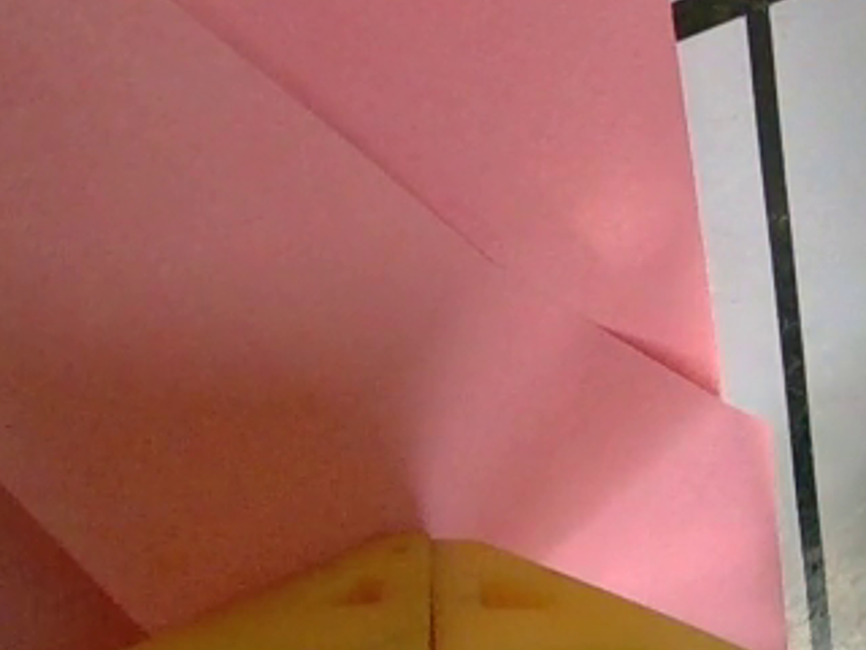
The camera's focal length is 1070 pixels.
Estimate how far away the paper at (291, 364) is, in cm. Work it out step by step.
True span ≈ 3.7 cm
Opposite edges: (120, 602), (412, 198)
Span in pixels = √((412 - 120)² + (602 - 198)²) = 498 px
Depth = focal length · true span / span in pixels = 1070 · 3.7 / 498 = 7.9 cm
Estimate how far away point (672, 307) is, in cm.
10.8
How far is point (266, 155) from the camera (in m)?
0.080
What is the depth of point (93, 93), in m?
0.072
